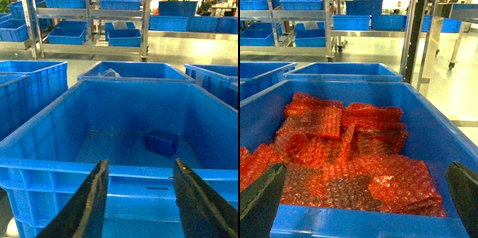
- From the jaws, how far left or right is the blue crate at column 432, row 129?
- Right: 12.3 cm
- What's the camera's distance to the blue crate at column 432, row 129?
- 30.8 cm
